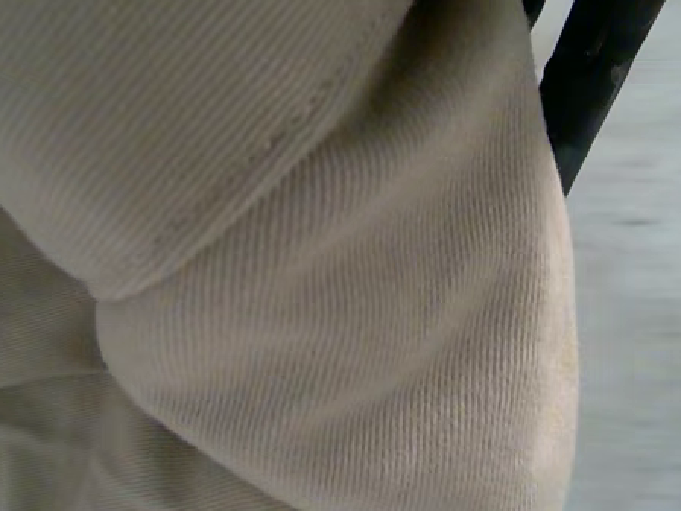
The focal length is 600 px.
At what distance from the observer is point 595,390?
0.48 meters

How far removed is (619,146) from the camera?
0.56 meters

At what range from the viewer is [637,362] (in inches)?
18.91

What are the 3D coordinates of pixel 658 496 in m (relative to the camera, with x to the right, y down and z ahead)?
(0.232, 0.175, 0.443)

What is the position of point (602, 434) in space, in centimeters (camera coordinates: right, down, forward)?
(20.1, 13.7, 46.5)

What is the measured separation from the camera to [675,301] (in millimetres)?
494

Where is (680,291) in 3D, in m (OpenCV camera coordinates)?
(0.282, 0.029, 0.497)

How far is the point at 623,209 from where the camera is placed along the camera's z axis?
53.1cm

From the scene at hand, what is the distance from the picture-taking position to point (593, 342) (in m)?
0.49

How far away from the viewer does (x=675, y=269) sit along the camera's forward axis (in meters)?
0.50

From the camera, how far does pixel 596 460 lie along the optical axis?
459mm

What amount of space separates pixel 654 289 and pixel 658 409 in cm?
9.8

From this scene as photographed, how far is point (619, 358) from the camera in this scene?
1.589ft
